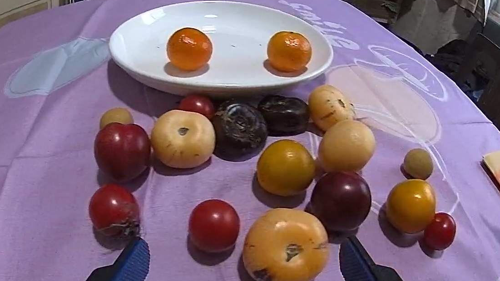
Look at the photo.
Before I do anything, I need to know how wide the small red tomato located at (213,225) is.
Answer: 2.9 centimeters.
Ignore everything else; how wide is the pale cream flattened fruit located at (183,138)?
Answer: 4.6 centimeters.
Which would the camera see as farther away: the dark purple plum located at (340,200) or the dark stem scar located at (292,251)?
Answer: The dark purple plum.
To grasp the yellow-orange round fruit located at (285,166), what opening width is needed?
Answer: 3.8 centimeters.
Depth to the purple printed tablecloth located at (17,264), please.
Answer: 13.1 centimeters.
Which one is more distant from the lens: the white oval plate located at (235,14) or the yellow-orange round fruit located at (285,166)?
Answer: The white oval plate.
